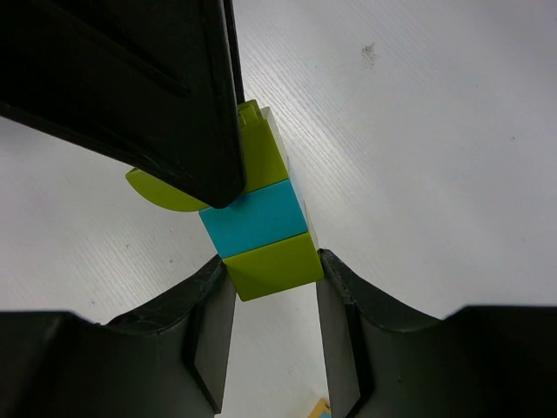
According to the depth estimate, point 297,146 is 0.289 metres from the camera.
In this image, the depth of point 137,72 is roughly 0.072 metres.
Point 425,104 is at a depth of 0.289 metres.
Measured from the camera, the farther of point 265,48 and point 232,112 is point 265,48.
